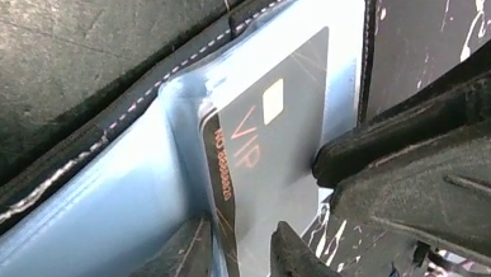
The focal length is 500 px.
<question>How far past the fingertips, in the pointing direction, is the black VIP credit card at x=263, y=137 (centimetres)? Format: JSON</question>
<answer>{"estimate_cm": 1.5}</answer>
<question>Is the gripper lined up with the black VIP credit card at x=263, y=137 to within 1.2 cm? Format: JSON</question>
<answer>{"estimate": false}</answer>
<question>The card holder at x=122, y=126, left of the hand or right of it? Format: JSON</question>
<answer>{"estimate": "left"}</answer>
